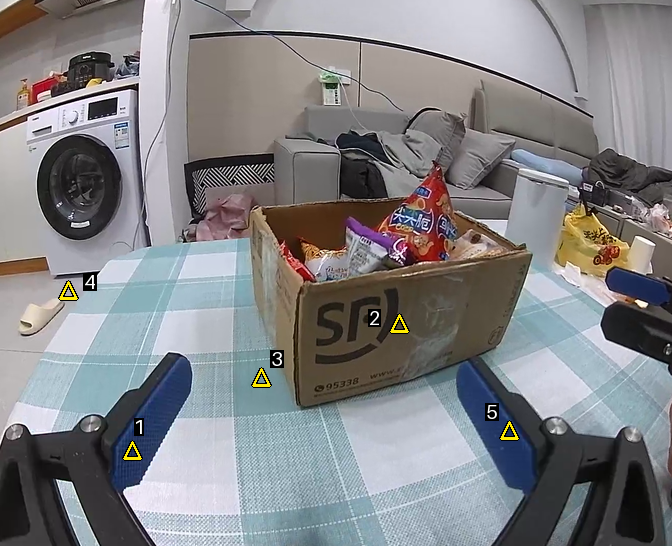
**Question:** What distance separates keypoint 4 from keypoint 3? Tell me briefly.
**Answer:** Around 200.0 centimetres.

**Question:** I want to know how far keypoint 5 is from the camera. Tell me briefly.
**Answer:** It's about 6.7 centimetres away.

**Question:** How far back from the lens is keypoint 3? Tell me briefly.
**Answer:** Somewhere near 32.2 centimetres.

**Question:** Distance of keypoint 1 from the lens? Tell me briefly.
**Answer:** Maybe 6.3 centimetres.

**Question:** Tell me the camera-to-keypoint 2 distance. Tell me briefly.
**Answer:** That's 27.2 centimetres.

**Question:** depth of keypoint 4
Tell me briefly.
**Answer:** Close to 149.3 centimetres.

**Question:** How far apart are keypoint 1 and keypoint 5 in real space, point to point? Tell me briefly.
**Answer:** Somewhere around 10.1 centimetres.

